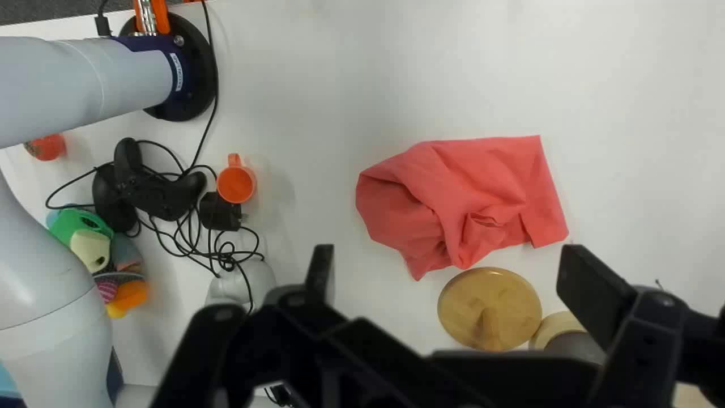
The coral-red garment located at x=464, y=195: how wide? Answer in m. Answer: I'd put it at 0.174 meters.
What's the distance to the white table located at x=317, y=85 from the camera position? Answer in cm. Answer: Its depth is about 61.0 centimeters.
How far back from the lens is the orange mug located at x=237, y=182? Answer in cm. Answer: Close to 66.5 centimeters.
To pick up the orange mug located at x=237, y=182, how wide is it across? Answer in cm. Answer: It's about 6.0 centimeters across.
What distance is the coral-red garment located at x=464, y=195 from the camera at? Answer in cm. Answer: Roughly 53.3 centimeters from the viewpoint.
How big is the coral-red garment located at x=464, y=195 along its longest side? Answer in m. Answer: Approximately 0.266 meters.
